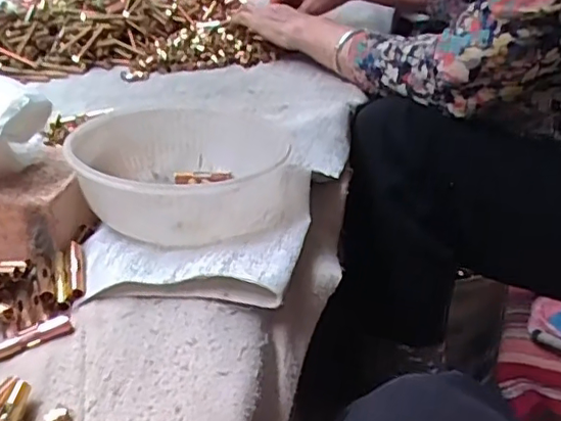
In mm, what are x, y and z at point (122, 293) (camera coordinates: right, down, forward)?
(-100, 52, 379)

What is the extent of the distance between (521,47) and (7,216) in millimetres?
489

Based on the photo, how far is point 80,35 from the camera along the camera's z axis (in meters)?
0.863

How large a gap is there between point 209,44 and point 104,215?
1.627 feet

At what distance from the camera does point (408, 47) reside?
0.666 m

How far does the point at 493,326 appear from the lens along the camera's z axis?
0.903m

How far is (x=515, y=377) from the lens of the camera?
0.807 metres

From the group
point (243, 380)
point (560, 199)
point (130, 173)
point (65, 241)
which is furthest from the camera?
point (560, 199)

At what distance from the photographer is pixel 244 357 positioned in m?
0.348

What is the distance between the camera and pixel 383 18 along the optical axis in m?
1.034

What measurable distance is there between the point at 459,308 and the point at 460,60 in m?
0.411

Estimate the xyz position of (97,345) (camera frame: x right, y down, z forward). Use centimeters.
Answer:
(-10.7, 7.9, 35.1)

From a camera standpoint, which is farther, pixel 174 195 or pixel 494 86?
pixel 494 86

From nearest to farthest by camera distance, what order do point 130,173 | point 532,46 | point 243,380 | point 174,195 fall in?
1. point 243,380
2. point 174,195
3. point 130,173
4. point 532,46

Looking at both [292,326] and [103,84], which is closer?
[292,326]

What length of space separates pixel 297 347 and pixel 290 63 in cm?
52.5

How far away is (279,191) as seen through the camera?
470mm

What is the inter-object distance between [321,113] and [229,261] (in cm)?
30.8

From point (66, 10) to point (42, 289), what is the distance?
0.633 m

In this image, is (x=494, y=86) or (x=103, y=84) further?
(x=103, y=84)

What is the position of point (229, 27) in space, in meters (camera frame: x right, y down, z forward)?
(-0.075, -0.269, 0.886)

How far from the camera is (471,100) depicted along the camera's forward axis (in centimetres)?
62.7

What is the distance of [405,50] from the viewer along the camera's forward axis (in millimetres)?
667
